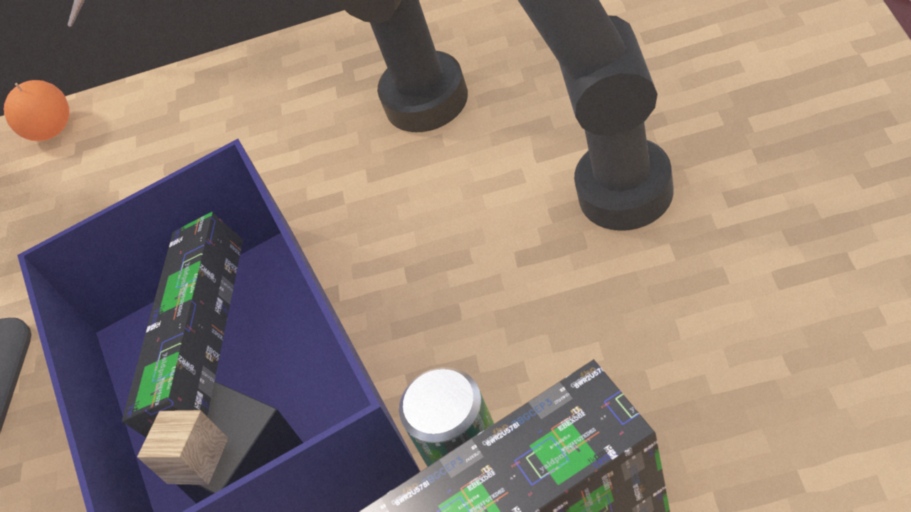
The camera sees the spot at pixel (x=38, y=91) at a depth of 107.7 cm.
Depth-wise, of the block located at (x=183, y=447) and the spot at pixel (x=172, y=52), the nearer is the block located at (x=183, y=447).
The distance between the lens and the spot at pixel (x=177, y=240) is 85.3 cm.
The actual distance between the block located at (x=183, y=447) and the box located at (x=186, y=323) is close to 11.0 cm.
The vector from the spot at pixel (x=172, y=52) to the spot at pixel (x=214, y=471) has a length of 81.9 cm.
